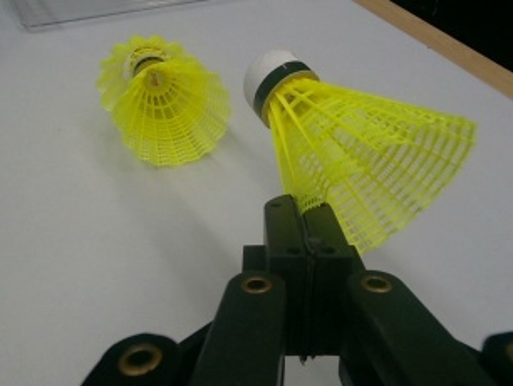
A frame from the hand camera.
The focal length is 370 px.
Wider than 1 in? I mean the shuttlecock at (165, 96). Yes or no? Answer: yes
